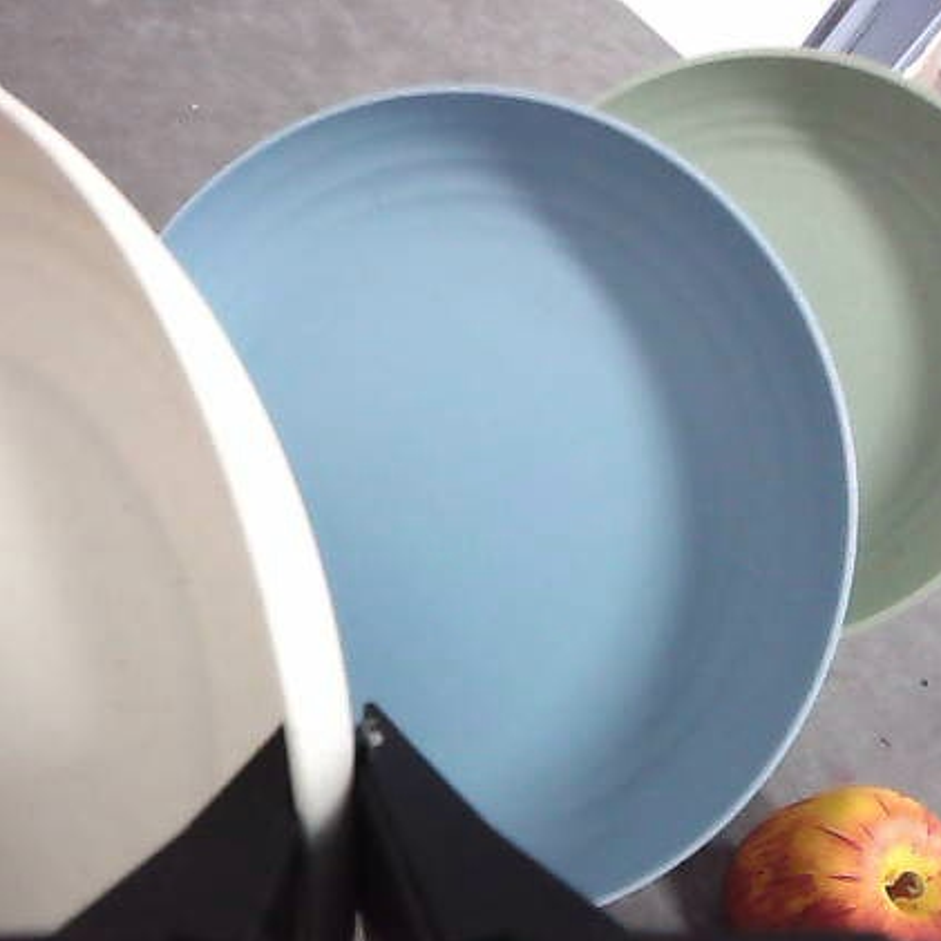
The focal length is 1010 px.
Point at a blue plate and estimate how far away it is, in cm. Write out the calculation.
Location: (546, 383)
Opposite edges: (413, 92), (714, 831)
Size in the image = √((714 − 413)² + (831 − 92)²) = 798 px
True size ≈ 18.6 cm
Distance from the camera = focal length × true size / size in the image = 1010 × 18.6 / 798 = 23.5 cm
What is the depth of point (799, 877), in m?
0.302
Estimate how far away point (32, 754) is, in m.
0.181
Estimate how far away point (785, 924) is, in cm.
30.2
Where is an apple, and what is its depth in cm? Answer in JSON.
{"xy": [863, 859], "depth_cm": 29.8}
